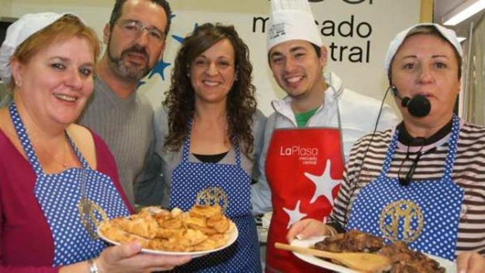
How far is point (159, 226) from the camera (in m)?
1.229
